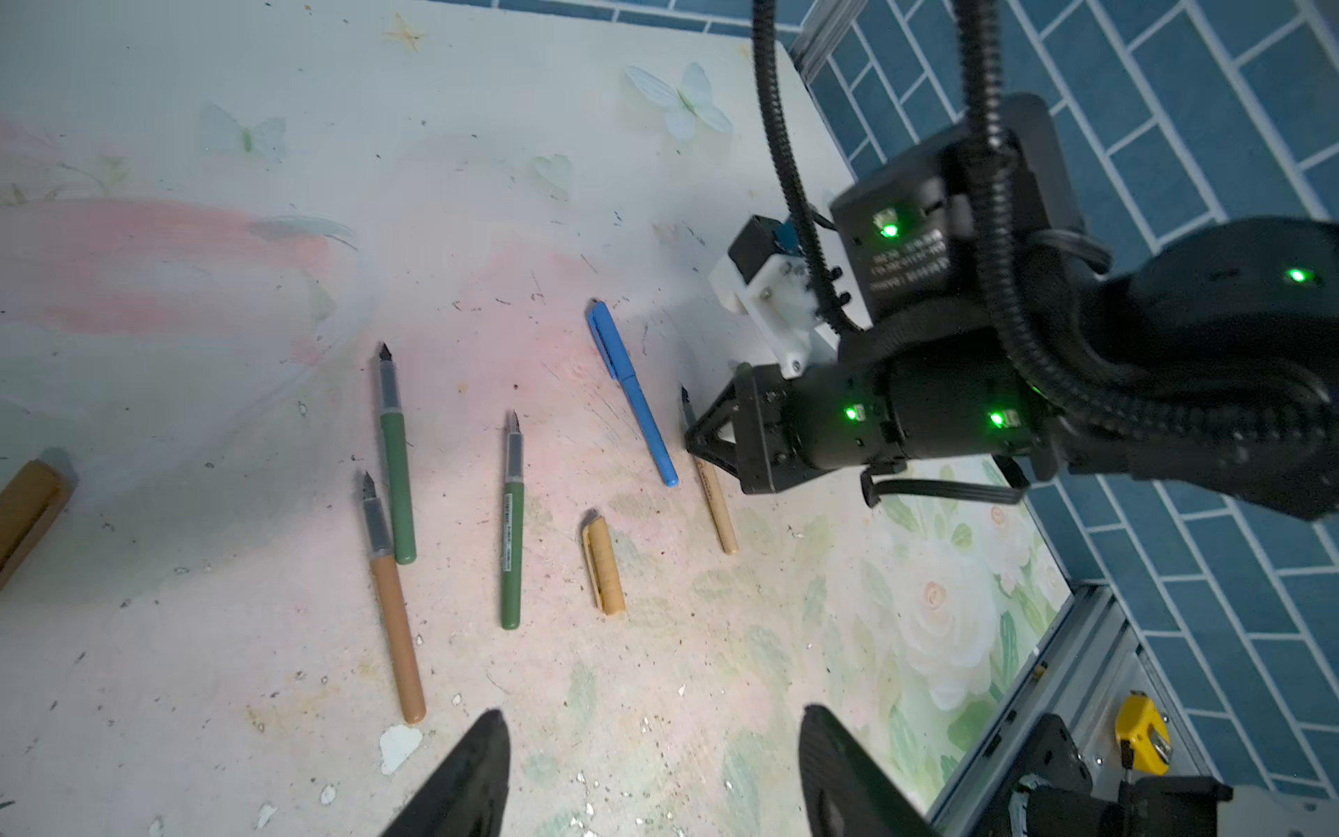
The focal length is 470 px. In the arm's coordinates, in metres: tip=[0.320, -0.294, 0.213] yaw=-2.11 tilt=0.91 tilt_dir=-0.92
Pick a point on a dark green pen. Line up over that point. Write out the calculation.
Dark green pen: at (513, 489)
Spot straight below the gripper: (501, 663)
Offset right in the picture ≈ -0.005 m, ignoring height (the point only appears right of the landing spot because of the viewpoint)
Offset up in the picture ≈ 0.089 m
Picture right, in the arm's axes = (cos(yaw), sin(yaw)) = (cos(-2.11), sin(-2.11)) = (-0.513, -0.858)
Picture up, in the arm's axes = (-sin(yaw), cos(yaw)) = (0.858, -0.513)
Move = offset right × picture right + offset up × picture up = -0.005 × (-0.513, -0.858) + 0.089 × (0.858, -0.513) = (0.079, -0.041) m
Goal = tip + move = (0.320, -0.294) + (0.079, -0.041) = (0.399, -0.335) m
Length of the move = √(0.079² + (-0.041)²) = 0.089 m
Lined up already (within 0.02 m)? 0.089 ≥ 0.02, so no
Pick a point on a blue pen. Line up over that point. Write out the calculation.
Blue pen: at (602, 323)
Spot straight below the gripper: (501, 663)
Offset right in the picture ≈ 0.045 m
Offset up in the picture ≈ 0.211 m
Picture right, in the arm's axes = (cos(yaw), sin(yaw)) = (cos(-2.11), sin(-2.11)) = (-0.513, -0.858)
Picture up, in the arm's axes = (-sin(yaw), cos(yaw)) = (0.858, -0.513)
Move = offset right × picture right + offset up × picture up = 0.045 × (-0.513, -0.858) + 0.211 × (0.858, -0.513) = (0.158, -0.147) m
Goal = tip + move = (0.320, -0.294) + (0.158, -0.147) = (0.478, -0.441) m
Length of the move = √(0.158² + (-0.147)²) = 0.216 m
Lined up already (within 0.02 m)? 0.216 ≥ 0.02, so no
